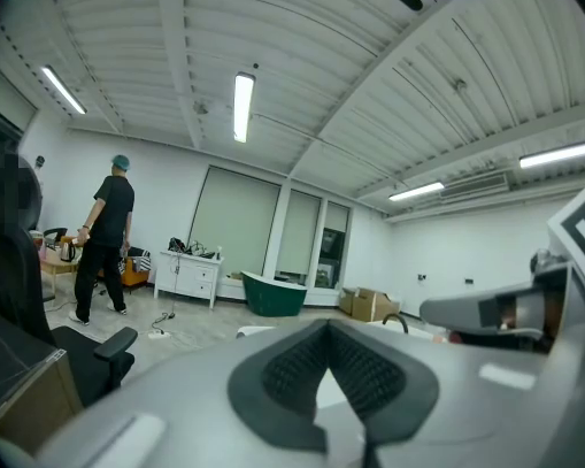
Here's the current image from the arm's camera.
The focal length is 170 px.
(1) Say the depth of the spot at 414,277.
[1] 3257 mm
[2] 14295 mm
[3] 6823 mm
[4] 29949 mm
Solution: [1]
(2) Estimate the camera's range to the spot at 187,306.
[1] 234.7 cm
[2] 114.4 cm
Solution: [1]
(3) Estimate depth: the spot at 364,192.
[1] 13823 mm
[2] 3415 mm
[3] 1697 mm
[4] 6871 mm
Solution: [2]
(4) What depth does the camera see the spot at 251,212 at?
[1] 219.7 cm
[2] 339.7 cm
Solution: [2]
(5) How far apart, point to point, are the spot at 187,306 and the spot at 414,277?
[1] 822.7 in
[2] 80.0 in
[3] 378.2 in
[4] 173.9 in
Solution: [4]
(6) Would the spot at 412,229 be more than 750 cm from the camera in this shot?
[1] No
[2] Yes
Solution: [1]
